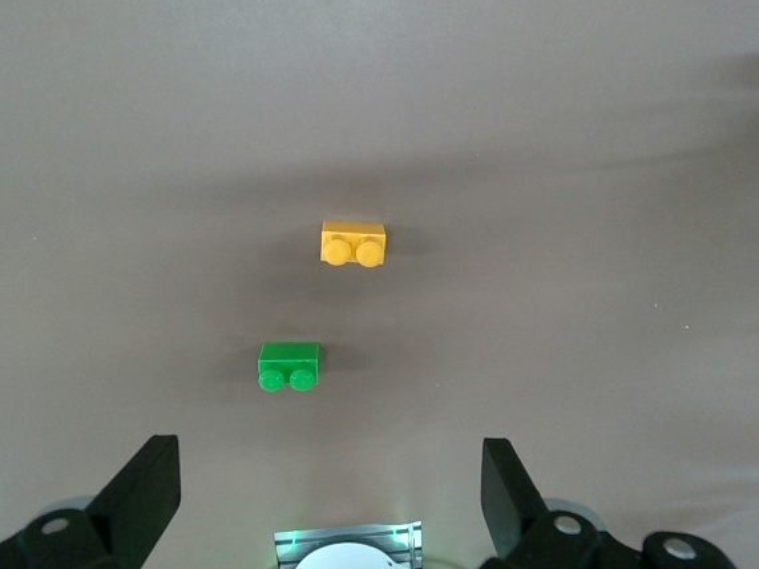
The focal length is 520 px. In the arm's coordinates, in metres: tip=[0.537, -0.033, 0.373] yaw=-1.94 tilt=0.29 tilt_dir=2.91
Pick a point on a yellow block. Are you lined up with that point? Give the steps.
Yellow block: pixel (348, 242)
Spot straight below the gripper: (339, 179)
Gap right in the picture ≈ 0.007 m
Gap up in the picture ≈ -0.052 m
Picture right, in the arm's axes = (cos(yaw), sin(yaw)) = (cos(-1.94), sin(-1.94)) = (-0.361, -0.933)
Picture up, in the arm's axes = (-sin(yaw), cos(yaw)) = (0.933, -0.361)
Move = gap right × picture right + gap up × picture up = 0.007 × (-0.361, -0.933) + (-0.052) × (0.933, -0.361) = (-0.051, 0.012) m
New position = tip + move = (0.537, -0.033) + (-0.051, 0.012) = (0.486, -0.021) m
Distance to move = √((-0.051)² + 0.012²) = 0.052 m
Lined up (within 0.02 m)? 0.052 ≥ 0.02, so no
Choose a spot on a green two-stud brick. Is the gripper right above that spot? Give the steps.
Green two-stud brick: pixel (286, 363)
Spot straight below the gripper: (339, 179)
Gap right in the picture ≈ -0.062 m
Gap up in the picture ≈ -0.185 m
Picture right, in the arm's axes = (cos(yaw), sin(yaw)) = (cos(-1.94), sin(-1.94)) = (-0.361, -0.933)
Picture up, in the arm's axes = (-sin(yaw), cos(yaw)) = (0.933, -0.361)
Move = gap right × picture right + gap up × picture up = -0.062 × (-0.361, -0.933) + (-0.185) × (0.933, -0.361) = (-0.150, 0.125) m
New position = tip + move = (0.537, -0.033) + (-0.150, 0.125) = (0.387, 0.092) m
Distance to move = √((-0.150)² + 0.125²) = 0.195 m
Lined up (within 0.02 m)? 0.195 ≥ 0.02, so no
